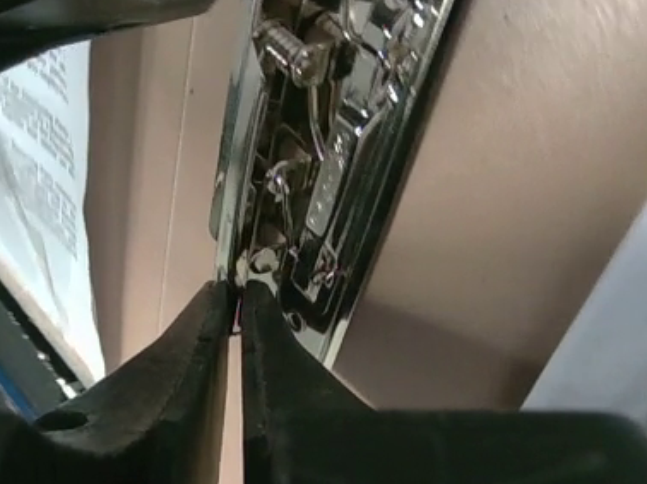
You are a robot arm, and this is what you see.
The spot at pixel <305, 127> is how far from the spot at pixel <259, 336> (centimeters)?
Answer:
4.0 cm.
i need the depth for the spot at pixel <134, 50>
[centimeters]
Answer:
15.2 cm.
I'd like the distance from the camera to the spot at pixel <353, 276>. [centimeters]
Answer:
13.0 cm.
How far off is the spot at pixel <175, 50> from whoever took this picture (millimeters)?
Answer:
142 mm.
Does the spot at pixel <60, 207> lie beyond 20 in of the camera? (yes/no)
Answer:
No.
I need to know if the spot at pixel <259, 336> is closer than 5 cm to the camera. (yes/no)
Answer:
No.
